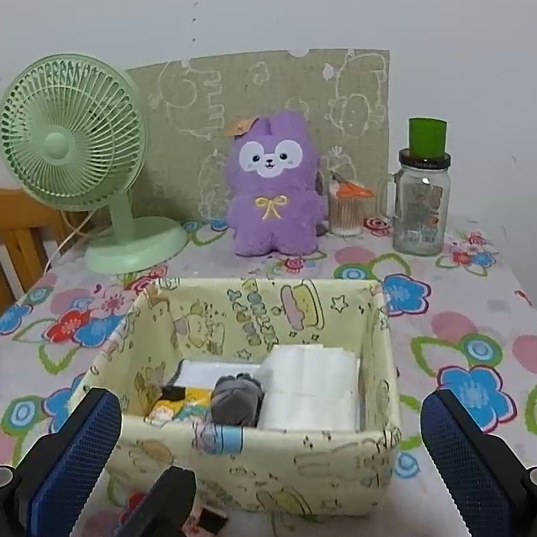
1. Edge to edge, how wide is the purple plush at 278,206?
12.4 cm
2. How long would a straight line from the purple plush at 278,206 to the green fan at 72,130 be?
28.4 cm
